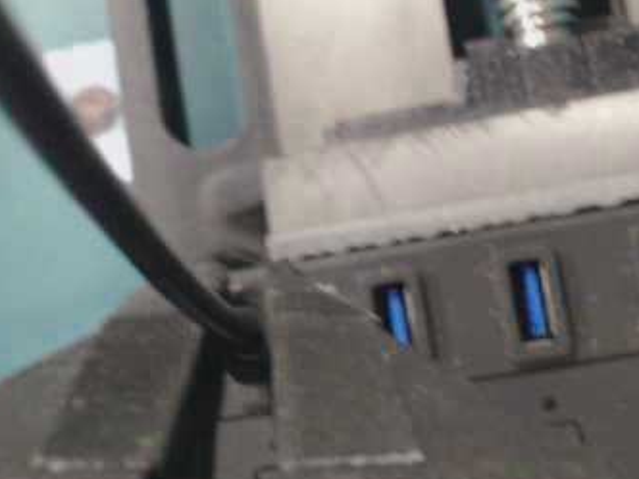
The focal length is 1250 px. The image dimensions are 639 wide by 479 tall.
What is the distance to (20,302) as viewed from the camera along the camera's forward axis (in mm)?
257

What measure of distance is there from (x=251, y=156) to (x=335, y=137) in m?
0.04

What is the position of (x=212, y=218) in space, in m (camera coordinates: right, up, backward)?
(-0.021, 0.004, -0.243)

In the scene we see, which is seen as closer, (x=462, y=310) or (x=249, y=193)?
(x=462, y=310)

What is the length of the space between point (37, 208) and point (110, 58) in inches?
1.37

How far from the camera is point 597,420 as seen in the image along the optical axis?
18.7 centimetres

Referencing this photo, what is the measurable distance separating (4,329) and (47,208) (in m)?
0.03

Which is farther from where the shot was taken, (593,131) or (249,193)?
(249,193)

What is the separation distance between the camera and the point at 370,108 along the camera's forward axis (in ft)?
0.74

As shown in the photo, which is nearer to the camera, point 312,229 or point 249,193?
point 312,229

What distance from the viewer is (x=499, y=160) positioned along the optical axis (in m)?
0.20

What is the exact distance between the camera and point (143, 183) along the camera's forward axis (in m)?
0.25

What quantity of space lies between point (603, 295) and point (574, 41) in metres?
0.04

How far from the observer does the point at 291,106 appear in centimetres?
22.6

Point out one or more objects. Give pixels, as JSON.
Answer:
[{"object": "USB", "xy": [235, 329]}]

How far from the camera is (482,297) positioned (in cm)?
19.2

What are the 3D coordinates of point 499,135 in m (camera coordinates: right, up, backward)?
(0.028, 0.016, -0.196)

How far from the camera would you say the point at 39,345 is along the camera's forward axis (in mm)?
255
